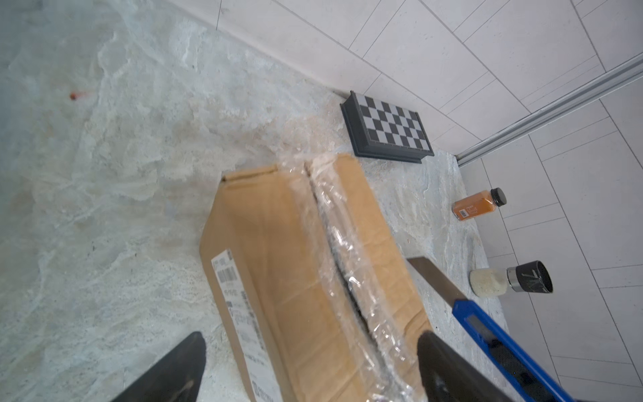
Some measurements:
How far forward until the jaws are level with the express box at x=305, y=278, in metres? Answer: 0.05 metres
